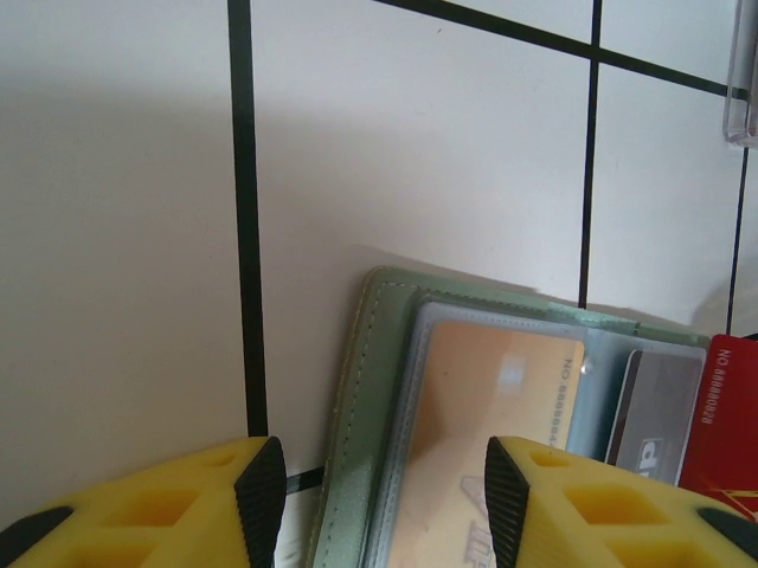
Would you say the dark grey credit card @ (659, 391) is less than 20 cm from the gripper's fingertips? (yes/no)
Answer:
Yes
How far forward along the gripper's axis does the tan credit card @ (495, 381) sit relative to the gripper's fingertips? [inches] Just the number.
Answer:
0.9
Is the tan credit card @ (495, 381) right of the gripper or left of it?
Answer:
right
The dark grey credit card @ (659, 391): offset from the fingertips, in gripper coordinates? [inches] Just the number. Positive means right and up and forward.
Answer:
[3.5, -0.9, 2.0]
